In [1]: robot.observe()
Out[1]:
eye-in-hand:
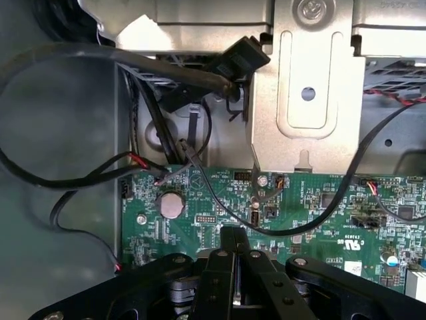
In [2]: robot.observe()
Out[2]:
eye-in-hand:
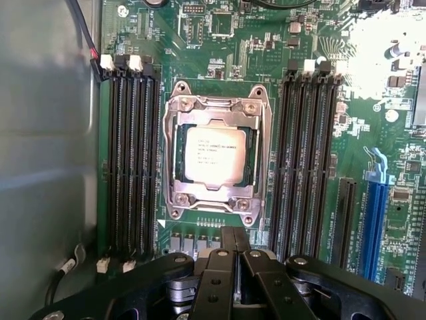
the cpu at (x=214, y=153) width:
4.4 cm
